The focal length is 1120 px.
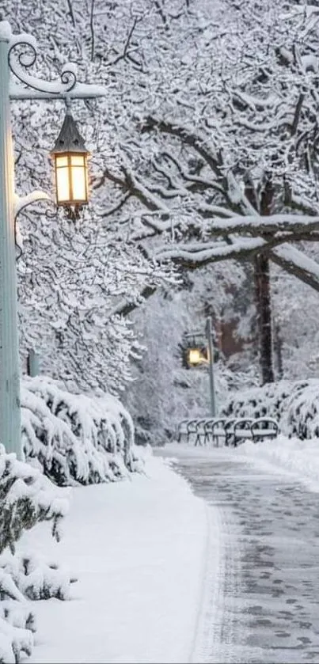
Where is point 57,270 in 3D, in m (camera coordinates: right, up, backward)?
(-1.47, 0.89, -16.11)

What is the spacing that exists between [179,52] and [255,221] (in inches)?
165

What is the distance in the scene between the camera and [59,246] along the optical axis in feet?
54.1

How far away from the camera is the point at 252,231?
26.2 m

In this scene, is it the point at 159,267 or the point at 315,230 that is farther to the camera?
the point at 315,230

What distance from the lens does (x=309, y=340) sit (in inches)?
1911

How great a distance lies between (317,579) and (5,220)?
4284mm

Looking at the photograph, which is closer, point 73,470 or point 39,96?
point 39,96

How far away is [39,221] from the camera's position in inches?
643

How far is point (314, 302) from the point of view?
44.3m

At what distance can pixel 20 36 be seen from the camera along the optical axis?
36.4ft

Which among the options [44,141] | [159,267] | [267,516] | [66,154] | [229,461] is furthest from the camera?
[229,461]

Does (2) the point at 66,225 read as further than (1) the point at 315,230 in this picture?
No

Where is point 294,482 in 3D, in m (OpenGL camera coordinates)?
(2.14, -2.39, -17.78)

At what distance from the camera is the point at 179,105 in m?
25.4

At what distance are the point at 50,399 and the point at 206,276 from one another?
29.2 metres

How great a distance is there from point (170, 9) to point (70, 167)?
52.9 feet

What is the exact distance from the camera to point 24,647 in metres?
6.52

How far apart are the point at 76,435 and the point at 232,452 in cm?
1331

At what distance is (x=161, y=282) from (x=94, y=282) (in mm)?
4459

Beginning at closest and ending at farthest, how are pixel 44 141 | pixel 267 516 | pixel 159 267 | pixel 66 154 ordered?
1. pixel 66 154
2. pixel 267 516
3. pixel 44 141
4. pixel 159 267

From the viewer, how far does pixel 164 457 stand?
1079 inches

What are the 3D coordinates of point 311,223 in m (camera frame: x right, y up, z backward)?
(3.50, 2.50, -25.83)
